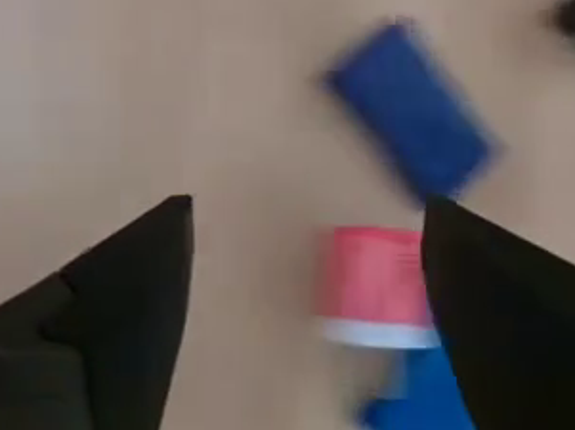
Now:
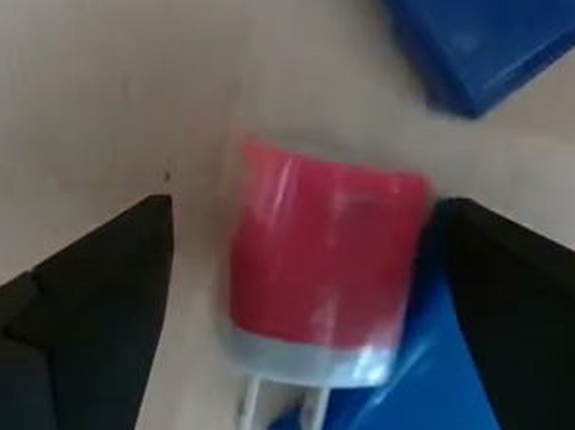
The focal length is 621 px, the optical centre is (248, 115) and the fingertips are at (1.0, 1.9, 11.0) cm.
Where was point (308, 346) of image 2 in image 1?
[374, 323]
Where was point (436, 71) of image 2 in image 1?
[419, 187]
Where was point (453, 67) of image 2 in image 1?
[428, 183]
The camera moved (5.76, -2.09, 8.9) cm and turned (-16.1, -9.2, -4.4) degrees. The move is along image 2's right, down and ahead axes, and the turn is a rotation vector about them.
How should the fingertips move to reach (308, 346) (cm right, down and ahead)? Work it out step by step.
Same point in image 1: (374, 323)
Lens distortion: small
Without the rotation = (374, 323) rotated by (16.1, 9.2, 4.4) degrees = (463, 159)
Parallax in y = 159 - 346 = -187 px
Pixels from centre = 159 - 115 = 44 px
Depth = (focal length * move down - pixels from centre * move ahead) / parallax = (621 * (-2.09) - 44 * 8.9) / (-187) = (-1297.89 - 391.6) / (-187) = -1689.49 / (-187) = 9.0 cm
Right of the camera = (x - centre x) * depth / focal length = (308 - 248) * 9.0 / 621 = 0.9 cm
Down from the camera = (y - centre y) * depth / focal length = (346 - 115) * 9.0 / 621 = 3.3 cm
Offset = (right, down, depth) - fingertips = (0.9, 3.3, 9.0) - (1.0, 1.9, 11.0) = (-0.1, 1.4, -2.0) cm
Between the fingers? yes
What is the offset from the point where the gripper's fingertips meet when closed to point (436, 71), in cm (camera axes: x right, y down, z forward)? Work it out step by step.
Same point in image 1: (419, 187)
Lens distortion: small
Without the rotation = (419, 187) rotated by (16.1, 9.2, 4.4) degrees = (534, 28)
Parallax in x = 534 - 436 = 98 px
Pixels from centre = 534 - 248 = 286 px
Depth = (focal length * move right - pixels from centre * move ahead) / parallax = (621 * 5.76 - 286 * 8.9) / 98 = (3576.96 - 2545.4) / 98 = 1031.56 / 98 = 10.5 cm
Right of the camera = (x - centre x) * depth / focal length = (436 - 248) * 10.5 / 621 = 3.2 cm
Down from the camera = (y - centre y) * depth / focal length = (71 - 115) * 10.5 / 621 = -0.7 cm
Offset = (right, down, depth) - fingertips = (3.2, -0.7, 10.5) - (1.0, 1.9, 11.0) = (2.2, -2.6, -0.5) cm
Between the fingers? no
